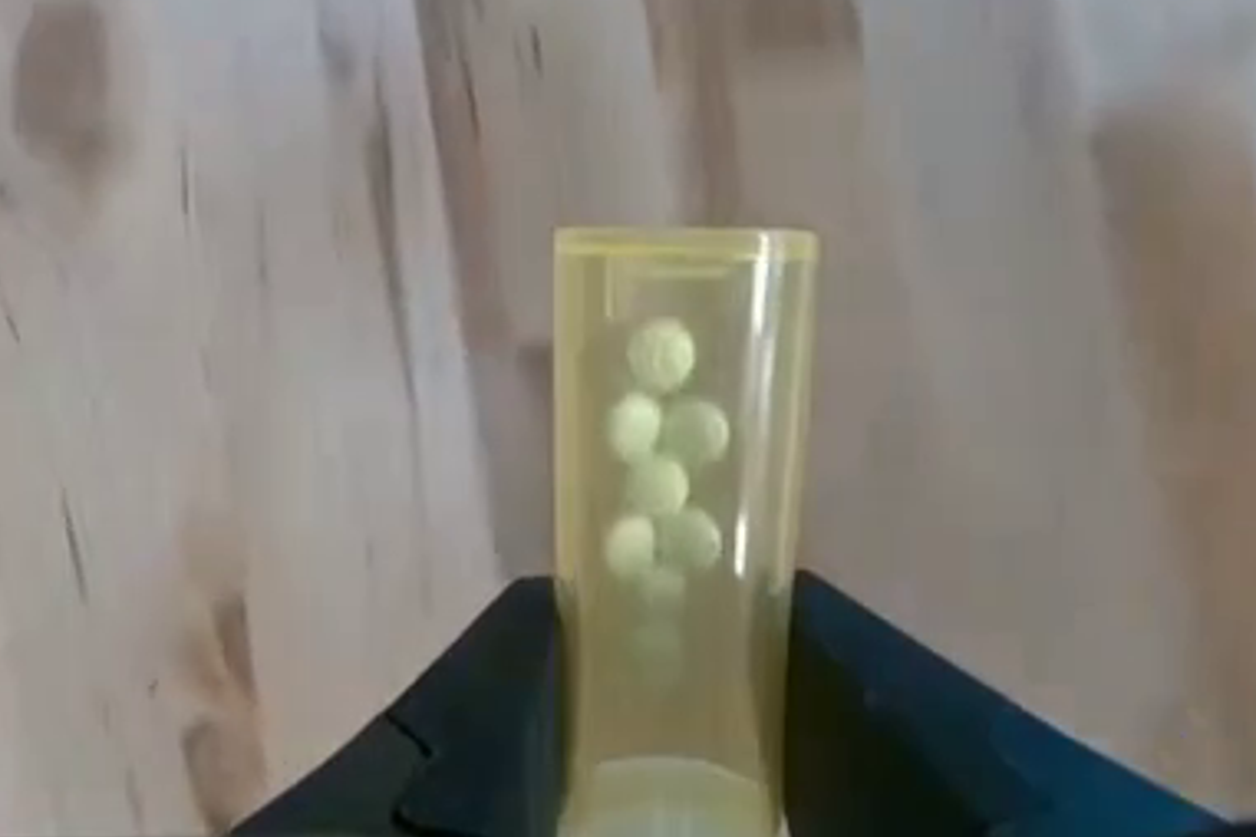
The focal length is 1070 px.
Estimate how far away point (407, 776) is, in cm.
6.5
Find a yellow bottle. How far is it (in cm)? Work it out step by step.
Pixel: (684, 301)
Opposite edges: (562, 599), (789, 599)
Size in the image = 789 − 562 = 227 px
True size ≈ 2.1 cm
Depth = focal length × true size ÷ size in the image = 1070 × 2.1 ÷ 227 = 9.9 cm
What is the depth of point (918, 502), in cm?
20.2
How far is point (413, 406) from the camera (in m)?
0.19
